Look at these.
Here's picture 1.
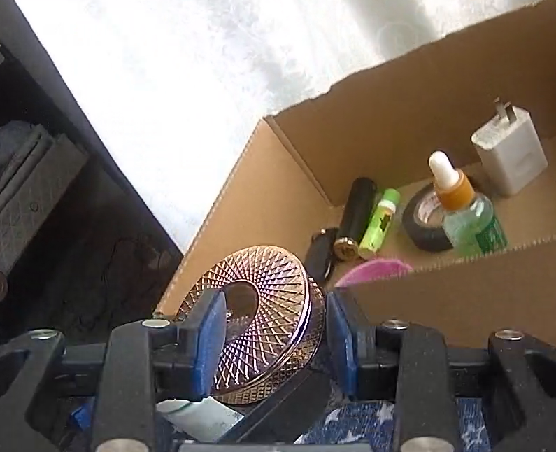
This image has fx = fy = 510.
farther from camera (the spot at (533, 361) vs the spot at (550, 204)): The spot at (550, 204)
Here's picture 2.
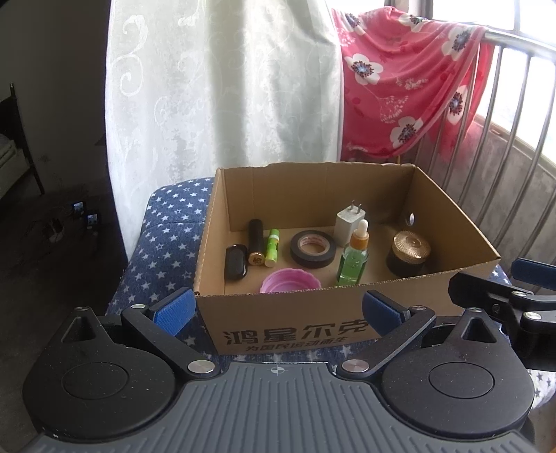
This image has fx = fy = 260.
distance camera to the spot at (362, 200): 401 millimetres
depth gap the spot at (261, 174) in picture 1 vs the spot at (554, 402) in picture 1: 379 millimetres
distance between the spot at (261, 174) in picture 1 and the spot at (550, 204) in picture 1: 239 millimetres
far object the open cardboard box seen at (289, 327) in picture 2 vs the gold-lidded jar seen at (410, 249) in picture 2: The gold-lidded jar
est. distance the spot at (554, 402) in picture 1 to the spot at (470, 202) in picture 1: 243 millimetres
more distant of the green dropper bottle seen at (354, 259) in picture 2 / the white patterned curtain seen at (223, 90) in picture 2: The white patterned curtain
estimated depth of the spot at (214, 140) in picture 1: 668 millimetres
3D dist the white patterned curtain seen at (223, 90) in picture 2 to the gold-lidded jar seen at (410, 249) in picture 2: 755 millimetres
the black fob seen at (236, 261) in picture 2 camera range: 347 millimetres
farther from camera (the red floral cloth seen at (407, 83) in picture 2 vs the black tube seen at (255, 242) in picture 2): The red floral cloth
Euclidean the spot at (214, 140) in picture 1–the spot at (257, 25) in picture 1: 175 millimetres
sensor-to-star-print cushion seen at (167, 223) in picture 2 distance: 426 millimetres
